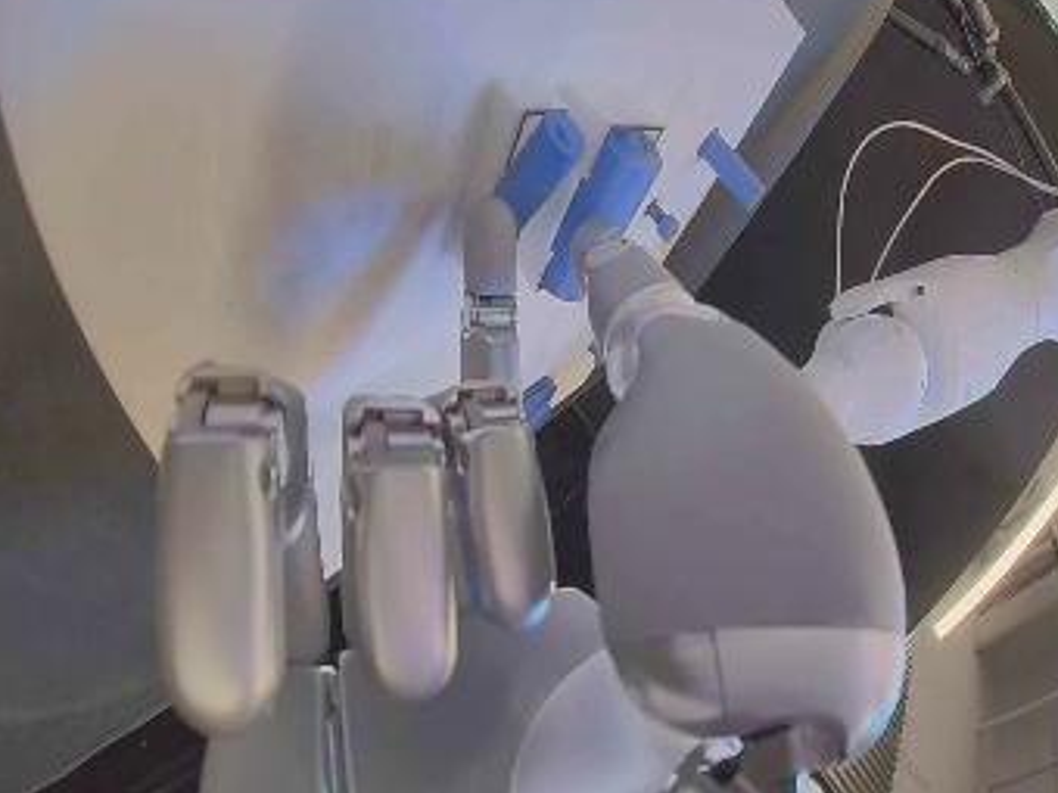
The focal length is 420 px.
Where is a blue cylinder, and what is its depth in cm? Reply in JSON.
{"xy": [630, 163], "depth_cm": 13.8}
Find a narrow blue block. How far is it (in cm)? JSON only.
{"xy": [555, 147], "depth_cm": 11.7}
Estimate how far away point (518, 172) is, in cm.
12.5
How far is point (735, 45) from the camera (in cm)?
18.6
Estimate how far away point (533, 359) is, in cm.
29.8
